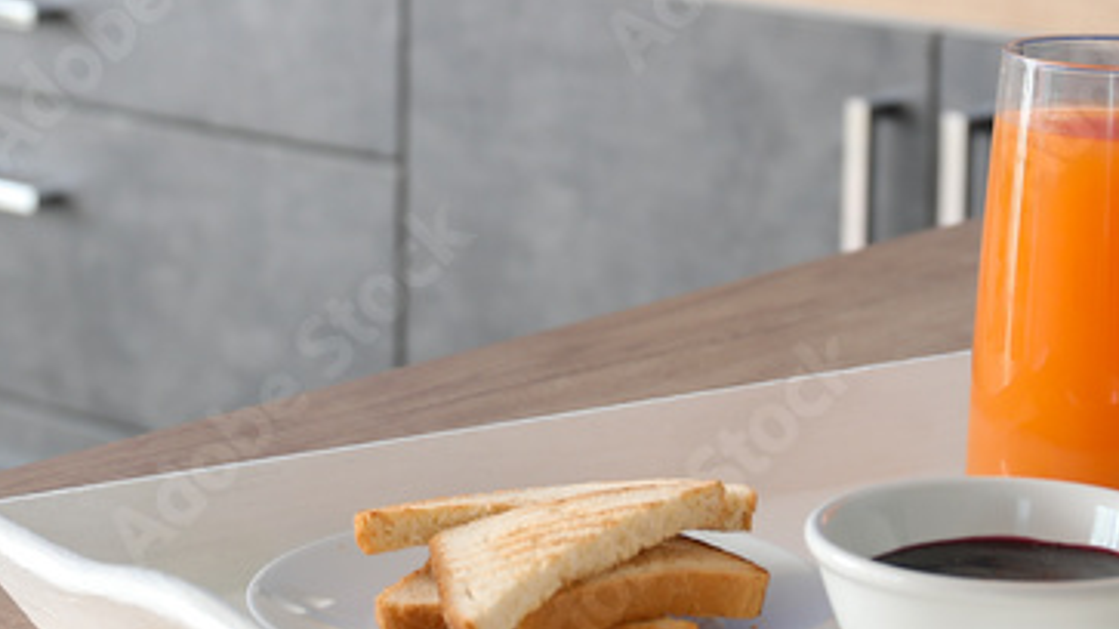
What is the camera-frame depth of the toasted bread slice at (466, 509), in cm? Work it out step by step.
Opposite edges: (356, 542), (671, 479)
Physical size parallel to the image plane ≈ 9.2 cm
Size in the image = sqrt((671 - 356)^2 + (542 - 479)^2) = 321 px
Focal length ≈ 3040 px
Distance from the camera = focal length * physical size / size in the image = 3040 * 9.2 / 321 = 87.1 cm
